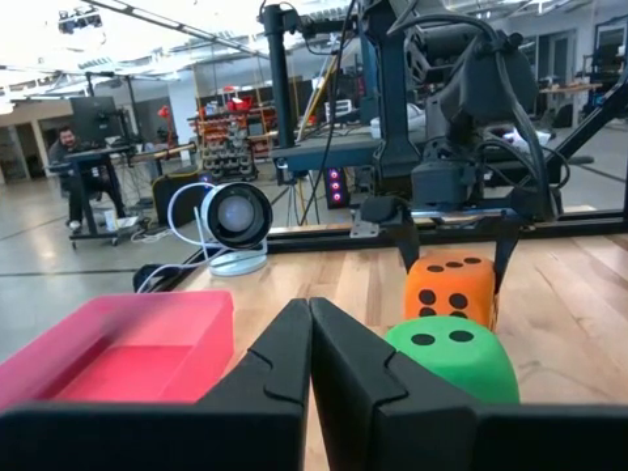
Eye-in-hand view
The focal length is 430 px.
Q: How far must the end effector move forward until its tips are level with the green die seen at (452,346)? Reply in plain English.
A: Roughly 155 mm ahead of the tips.
Q: Work out how much the end effector should move sideways and vertically to point at the green die seen at (452,346). Reply in plain English.
A: Needs 116 mm to the right and 115 mm down to point at the green die seen at (452,346).
